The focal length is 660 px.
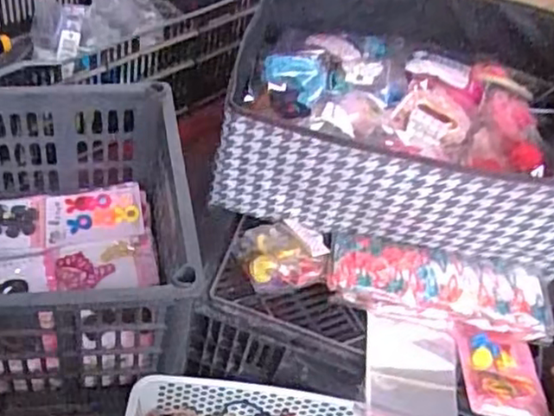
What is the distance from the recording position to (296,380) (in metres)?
0.810

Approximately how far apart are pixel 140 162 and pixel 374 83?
33.6 centimetres

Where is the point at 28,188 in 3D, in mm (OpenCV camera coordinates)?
(-384, -32, 964)

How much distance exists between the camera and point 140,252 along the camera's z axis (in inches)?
35.12

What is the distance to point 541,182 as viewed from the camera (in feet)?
2.311

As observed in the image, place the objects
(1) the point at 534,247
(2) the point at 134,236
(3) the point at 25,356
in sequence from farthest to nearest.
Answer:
(2) the point at 134,236
(1) the point at 534,247
(3) the point at 25,356

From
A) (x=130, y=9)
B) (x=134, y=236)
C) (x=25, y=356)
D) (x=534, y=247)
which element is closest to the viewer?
(x=25, y=356)

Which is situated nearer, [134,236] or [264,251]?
[264,251]

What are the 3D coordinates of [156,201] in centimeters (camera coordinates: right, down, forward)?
(-18.0, -0.9, 96.1)

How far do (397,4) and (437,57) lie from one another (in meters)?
0.096

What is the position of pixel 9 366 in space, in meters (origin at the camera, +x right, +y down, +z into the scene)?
(-0.320, 0.191, 0.739)

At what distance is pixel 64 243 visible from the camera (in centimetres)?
89.9

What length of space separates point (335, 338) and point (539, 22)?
1.651ft

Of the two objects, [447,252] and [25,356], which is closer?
[25,356]

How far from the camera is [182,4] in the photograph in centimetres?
142.9

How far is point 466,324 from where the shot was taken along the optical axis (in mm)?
777

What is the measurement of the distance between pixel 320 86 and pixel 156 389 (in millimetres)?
419

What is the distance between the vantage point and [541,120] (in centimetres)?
94.9

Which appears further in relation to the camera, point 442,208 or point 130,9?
point 130,9

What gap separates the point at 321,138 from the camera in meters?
0.701

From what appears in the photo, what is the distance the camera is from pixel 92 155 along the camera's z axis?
3.047ft

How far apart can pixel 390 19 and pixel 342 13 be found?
0.065 meters

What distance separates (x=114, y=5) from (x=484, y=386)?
95.3 centimetres
